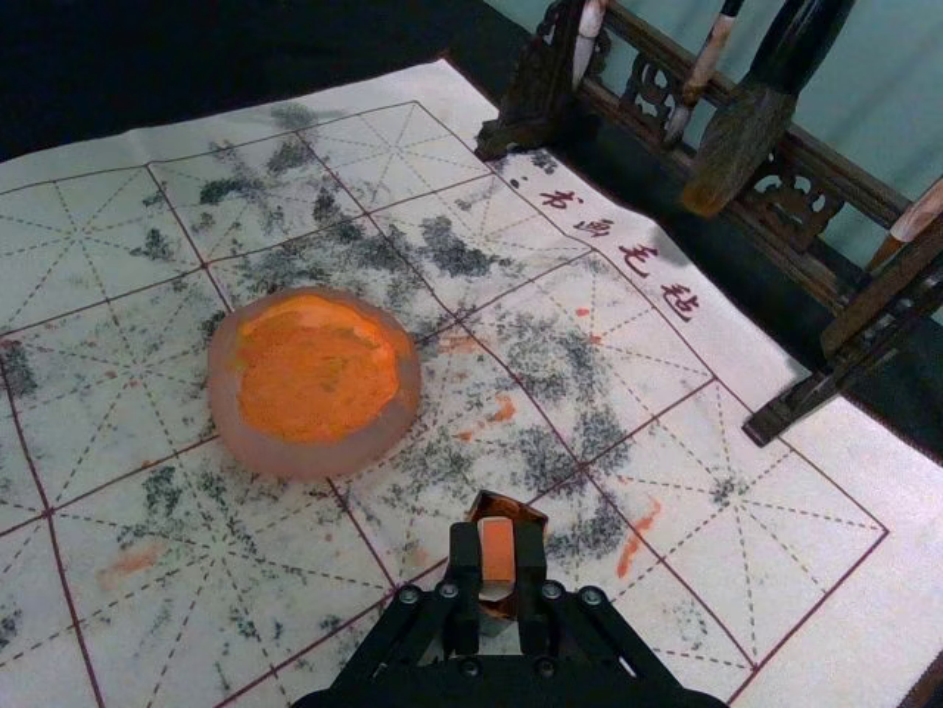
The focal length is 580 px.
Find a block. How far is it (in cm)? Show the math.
Position in the image: (500, 550)
Endpoints: (496, 516), (497, 600)
Size in the image = sqrt((497 - 496)^2 + (600 - 516)^2) = 84 px
Actual size: about 2.2 cm
Distance = focal length * actual size / size in the image = 580 * 2.2 / 84 = 15.2 cm
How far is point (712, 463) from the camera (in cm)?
27.1
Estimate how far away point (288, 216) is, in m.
0.343
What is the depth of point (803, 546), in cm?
25.1
